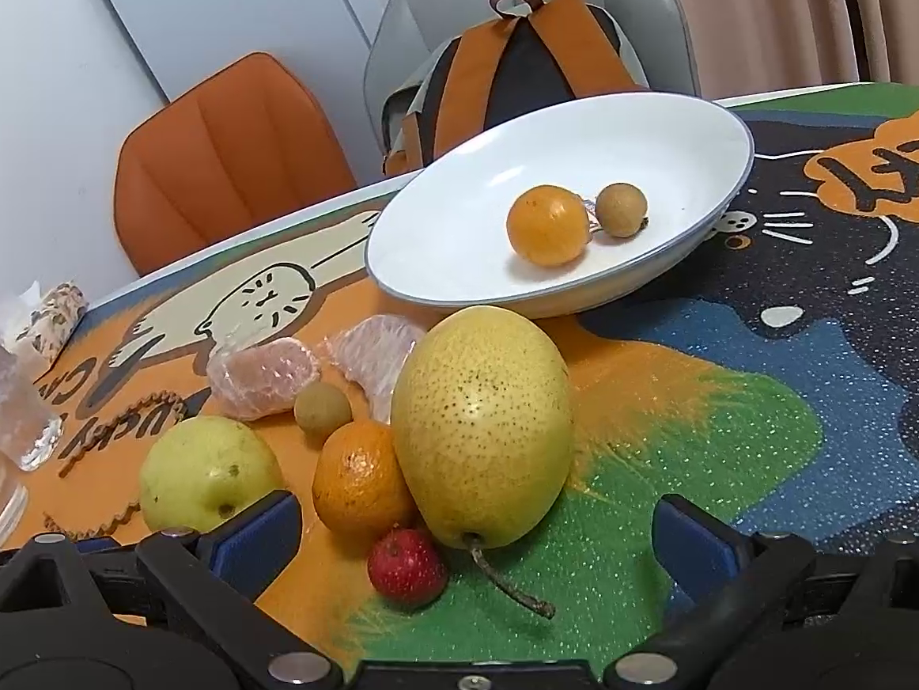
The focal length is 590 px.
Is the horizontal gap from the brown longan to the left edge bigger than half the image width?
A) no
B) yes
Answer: B
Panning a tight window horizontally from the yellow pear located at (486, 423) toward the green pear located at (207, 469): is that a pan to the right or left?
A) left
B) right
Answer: A
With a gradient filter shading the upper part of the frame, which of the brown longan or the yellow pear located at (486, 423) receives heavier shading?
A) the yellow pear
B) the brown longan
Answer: B
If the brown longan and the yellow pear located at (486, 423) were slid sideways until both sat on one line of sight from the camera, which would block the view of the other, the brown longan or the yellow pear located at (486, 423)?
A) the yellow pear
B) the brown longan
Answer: A
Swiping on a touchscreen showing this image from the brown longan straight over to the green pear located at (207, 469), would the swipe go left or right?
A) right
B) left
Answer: B
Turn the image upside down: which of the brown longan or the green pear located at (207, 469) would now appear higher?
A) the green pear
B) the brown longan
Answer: A
